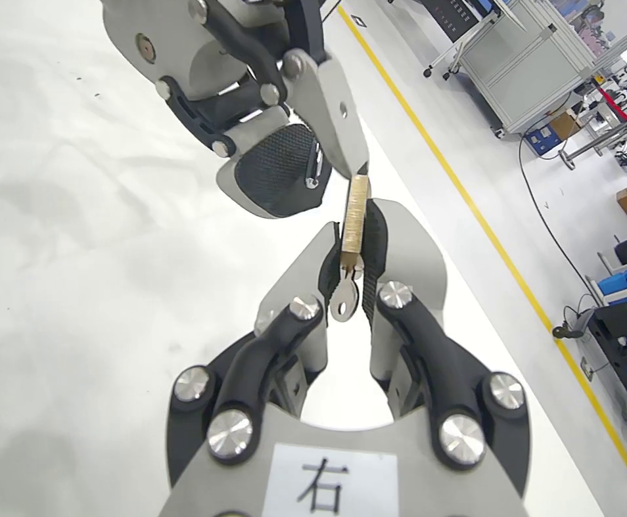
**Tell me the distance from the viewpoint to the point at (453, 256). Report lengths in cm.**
About 173.1 centimetres.

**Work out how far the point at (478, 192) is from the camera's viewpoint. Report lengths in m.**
About 2.175 metres.

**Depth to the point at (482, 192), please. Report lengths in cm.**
About 219.4 centimetres.

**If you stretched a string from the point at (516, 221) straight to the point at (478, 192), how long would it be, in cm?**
About 43.0 centimetres.

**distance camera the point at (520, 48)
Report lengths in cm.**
About 245.2 centimetres.

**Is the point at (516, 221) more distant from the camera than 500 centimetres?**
No.

